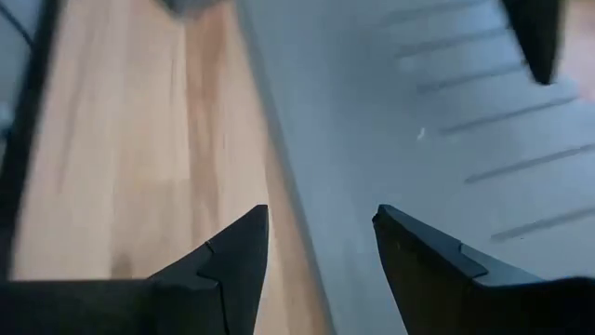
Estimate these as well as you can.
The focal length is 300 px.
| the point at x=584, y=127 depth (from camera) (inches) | 7 |
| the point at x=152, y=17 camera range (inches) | 10 |
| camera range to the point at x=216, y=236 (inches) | 3 |
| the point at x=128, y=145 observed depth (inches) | 8 |
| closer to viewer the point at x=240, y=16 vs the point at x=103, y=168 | point at x=103, y=168 |
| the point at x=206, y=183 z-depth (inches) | 7 |
